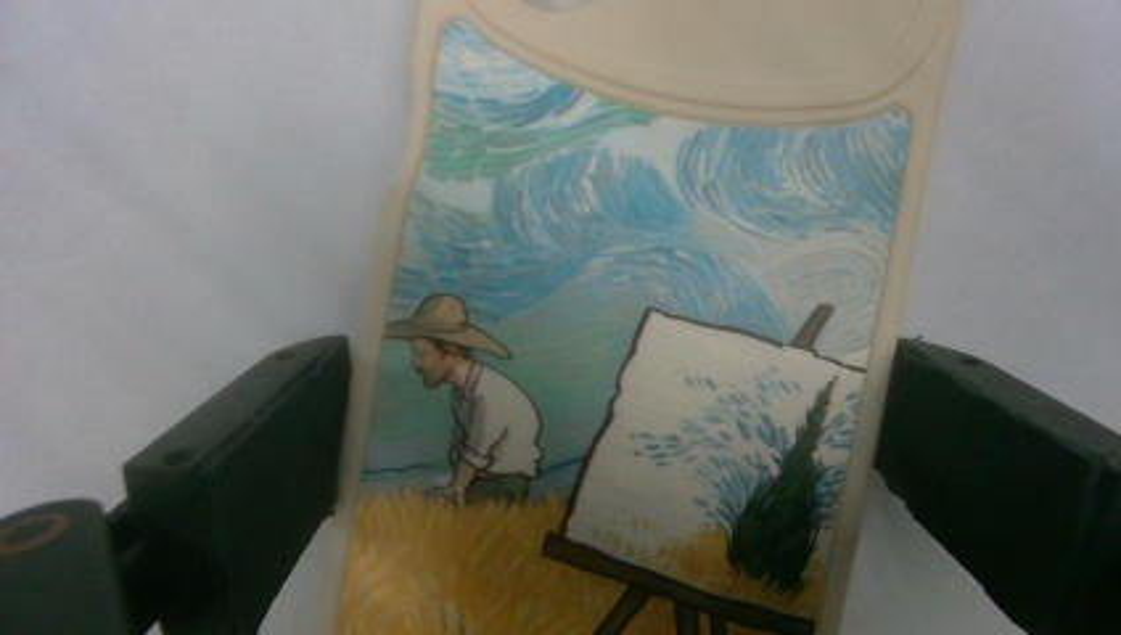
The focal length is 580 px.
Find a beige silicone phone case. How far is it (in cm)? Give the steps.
Pixel: (643, 244)
Edge pixels: (375, 269), (889, 357)
Size in pixels = √((889 - 375)² + (357 - 269)²) = 521 px
Actual size ≈ 7.1 cm
Depth = focal length · actual size / size in pixels = 580 · 7.1 / 521 = 7.9 cm
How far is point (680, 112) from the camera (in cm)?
7.7
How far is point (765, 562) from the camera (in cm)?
7.6
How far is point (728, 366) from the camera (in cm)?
7.5
